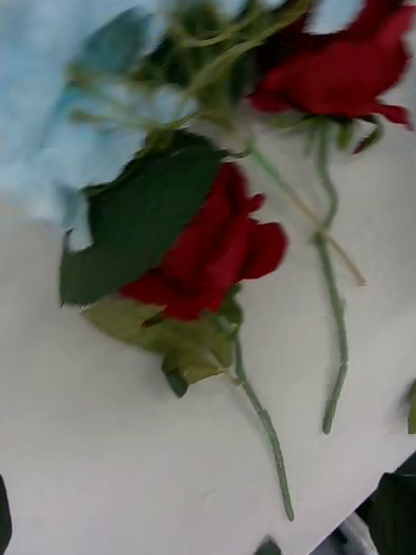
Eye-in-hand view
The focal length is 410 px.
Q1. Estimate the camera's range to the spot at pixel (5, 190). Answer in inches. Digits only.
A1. 7.6

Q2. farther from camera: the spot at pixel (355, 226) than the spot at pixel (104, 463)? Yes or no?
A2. yes

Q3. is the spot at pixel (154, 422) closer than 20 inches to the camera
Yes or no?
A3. yes

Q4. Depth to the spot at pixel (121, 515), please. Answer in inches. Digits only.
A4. 10.8

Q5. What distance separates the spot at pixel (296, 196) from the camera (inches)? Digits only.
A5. 10.7

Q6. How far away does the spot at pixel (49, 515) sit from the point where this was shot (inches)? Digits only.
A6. 9.9

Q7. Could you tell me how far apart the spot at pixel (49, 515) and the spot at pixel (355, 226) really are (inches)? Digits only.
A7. 11.1

